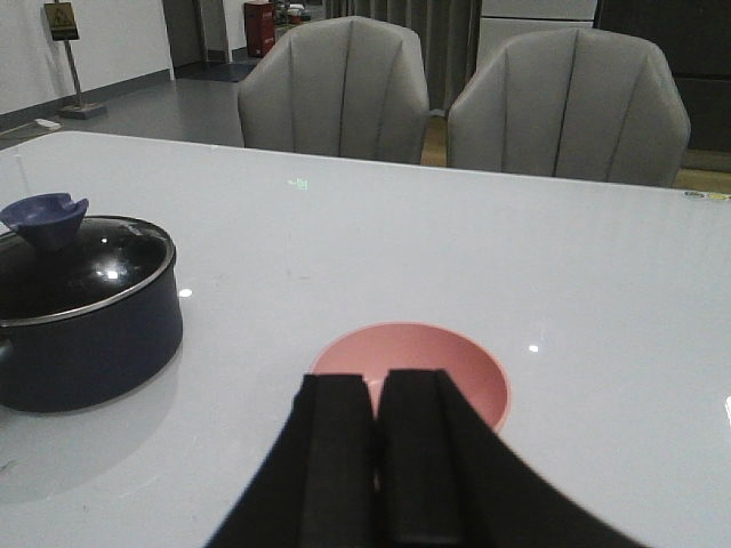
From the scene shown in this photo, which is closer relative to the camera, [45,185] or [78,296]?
[78,296]

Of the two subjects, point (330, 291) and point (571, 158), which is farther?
point (571, 158)

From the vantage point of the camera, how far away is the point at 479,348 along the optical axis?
409 mm

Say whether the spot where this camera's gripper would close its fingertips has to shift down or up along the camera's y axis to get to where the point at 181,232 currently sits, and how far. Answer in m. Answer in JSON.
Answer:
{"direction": "up", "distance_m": 0.068}

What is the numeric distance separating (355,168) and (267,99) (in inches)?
22.47

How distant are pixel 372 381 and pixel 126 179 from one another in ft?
2.028

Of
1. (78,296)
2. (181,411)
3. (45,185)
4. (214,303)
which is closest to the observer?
(78,296)

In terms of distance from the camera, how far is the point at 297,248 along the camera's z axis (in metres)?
0.666

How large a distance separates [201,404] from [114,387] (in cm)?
6.7

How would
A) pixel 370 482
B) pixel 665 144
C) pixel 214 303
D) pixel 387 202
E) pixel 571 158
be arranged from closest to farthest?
pixel 370 482 < pixel 214 303 < pixel 387 202 < pixel 665 144 < pixel 571 158

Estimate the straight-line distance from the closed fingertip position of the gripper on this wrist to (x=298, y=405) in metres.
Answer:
0.023

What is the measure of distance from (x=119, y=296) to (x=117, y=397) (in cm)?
8.8

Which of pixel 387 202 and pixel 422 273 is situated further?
pixel 387 202

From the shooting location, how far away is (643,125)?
44.63 inches

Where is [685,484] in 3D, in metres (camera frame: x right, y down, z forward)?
(0.211, 0.146, 0.370)

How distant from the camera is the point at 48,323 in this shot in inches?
15.10

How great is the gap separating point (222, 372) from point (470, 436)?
0.407 metres

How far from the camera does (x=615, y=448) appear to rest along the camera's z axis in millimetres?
397

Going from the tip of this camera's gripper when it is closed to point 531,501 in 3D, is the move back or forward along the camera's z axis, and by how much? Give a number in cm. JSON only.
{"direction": "back", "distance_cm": 4.4}

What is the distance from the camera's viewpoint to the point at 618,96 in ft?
3.846

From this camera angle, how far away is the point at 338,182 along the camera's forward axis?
0.864 metres

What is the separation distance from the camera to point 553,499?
74 mm

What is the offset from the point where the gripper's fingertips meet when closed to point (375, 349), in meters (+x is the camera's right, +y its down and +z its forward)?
(0.007, 0.036, 0.313)

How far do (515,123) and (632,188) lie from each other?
0.469 metres

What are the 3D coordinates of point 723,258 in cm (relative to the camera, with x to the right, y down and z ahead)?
(40.9, -0.3, 64.3)

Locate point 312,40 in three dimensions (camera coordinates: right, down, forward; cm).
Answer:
(-12.4, -54.4, 139.5)

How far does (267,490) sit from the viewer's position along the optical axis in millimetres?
78
